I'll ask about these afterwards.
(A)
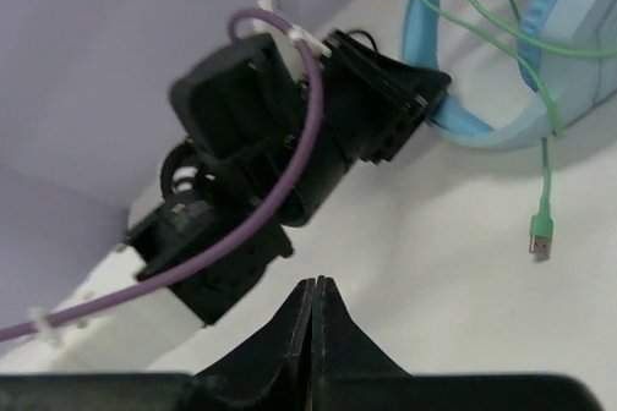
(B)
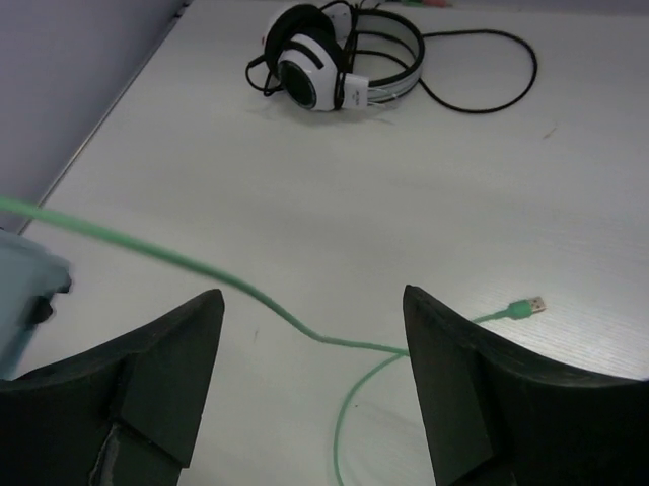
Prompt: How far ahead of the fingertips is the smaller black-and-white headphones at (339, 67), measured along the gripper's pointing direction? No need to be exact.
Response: around 37 centimetres

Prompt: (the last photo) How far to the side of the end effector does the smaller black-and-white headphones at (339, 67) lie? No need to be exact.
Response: right: 2 centimetres

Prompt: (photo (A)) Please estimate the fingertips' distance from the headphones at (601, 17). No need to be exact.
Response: around 24 centimetres

